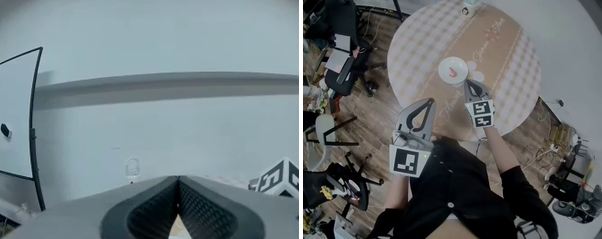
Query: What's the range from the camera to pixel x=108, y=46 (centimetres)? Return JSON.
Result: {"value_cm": 88}
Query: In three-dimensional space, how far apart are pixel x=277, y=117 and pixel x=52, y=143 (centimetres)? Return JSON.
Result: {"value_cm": 193}
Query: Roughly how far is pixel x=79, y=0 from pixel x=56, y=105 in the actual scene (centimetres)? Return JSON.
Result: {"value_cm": 98}
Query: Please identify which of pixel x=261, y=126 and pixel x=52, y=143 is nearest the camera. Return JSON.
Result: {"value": "pixel x=261, y=126"}
